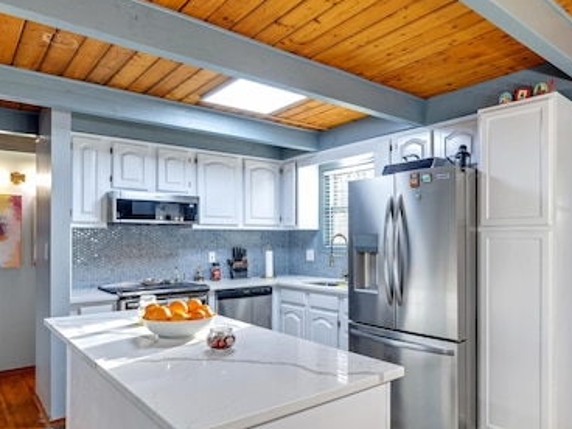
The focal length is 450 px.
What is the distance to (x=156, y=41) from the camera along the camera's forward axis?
7.25 feet

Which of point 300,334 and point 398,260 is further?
point 300,334

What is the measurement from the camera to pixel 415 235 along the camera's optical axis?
2.85 meters

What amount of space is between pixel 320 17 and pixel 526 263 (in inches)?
69.4

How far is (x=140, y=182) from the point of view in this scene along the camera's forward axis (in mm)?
4069

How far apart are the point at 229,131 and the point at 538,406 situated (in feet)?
10.3

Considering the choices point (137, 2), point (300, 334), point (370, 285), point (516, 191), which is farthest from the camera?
point (300, 334)

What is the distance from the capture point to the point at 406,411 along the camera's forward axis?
2875 mm

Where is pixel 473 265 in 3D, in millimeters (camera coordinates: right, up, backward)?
(1194, -324, -2734)

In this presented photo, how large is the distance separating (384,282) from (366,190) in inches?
26.8

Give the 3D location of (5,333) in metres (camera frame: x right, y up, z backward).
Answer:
(-2.77, -1.20, -4.62)

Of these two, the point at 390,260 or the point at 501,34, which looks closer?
the point at 501,34

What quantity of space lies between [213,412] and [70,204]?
2824mm

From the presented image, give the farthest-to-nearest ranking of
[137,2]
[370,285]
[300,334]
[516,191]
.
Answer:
[300,334] > [370,285] > [516,191] > [137,2]

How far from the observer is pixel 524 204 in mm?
2508

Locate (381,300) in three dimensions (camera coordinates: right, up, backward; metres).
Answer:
(0.68, -0.61, -3.05)

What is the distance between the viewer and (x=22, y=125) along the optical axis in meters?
3.89

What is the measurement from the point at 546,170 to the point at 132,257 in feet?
11.6

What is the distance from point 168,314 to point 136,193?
7.58 feet

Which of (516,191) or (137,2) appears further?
(516,191)

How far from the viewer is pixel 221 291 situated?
4.07m

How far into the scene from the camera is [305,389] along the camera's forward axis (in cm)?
127

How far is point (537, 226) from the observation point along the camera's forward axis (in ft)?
8.01
